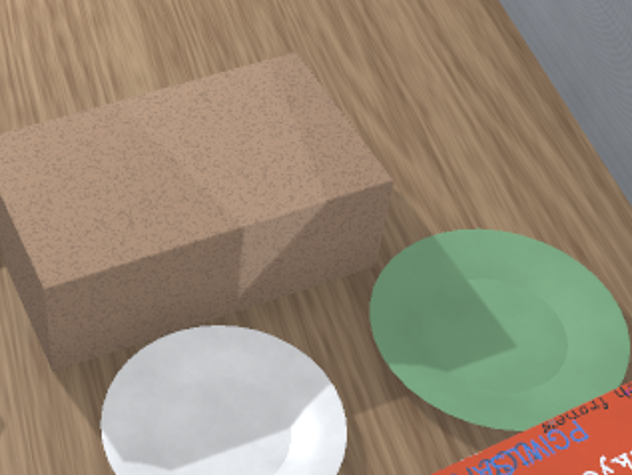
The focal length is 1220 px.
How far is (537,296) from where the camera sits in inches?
36.69

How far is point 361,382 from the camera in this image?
0.87 metres

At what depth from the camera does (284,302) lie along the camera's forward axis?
2.978 feet

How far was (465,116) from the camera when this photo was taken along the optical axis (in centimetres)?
106.4

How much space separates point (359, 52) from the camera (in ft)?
3.64

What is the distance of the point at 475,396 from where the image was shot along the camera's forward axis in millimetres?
858

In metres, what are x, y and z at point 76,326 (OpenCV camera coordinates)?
(-0.162, 0.060, 0.818)

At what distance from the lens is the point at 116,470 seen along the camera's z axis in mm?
778

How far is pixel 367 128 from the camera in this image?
41.05 inches

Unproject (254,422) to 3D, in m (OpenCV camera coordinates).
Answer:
(-0.042, 0.126, 0.829)

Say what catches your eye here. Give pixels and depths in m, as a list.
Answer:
- plate (224, 428): 0.823 m
